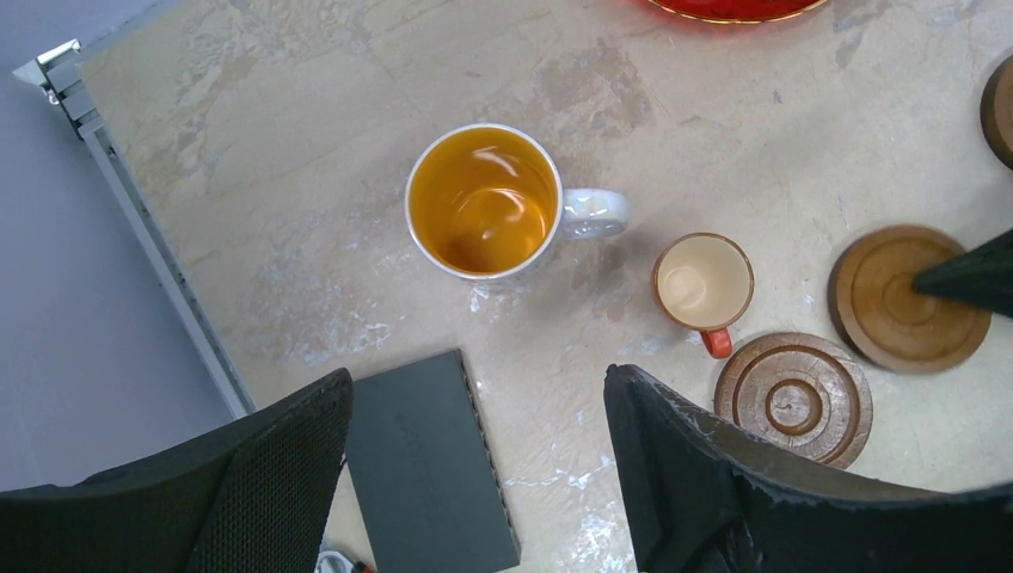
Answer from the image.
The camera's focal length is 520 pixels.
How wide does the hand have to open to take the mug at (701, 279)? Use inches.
Roughly 2.5 inches.
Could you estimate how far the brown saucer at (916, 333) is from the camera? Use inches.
The depth is 14.4 inches.
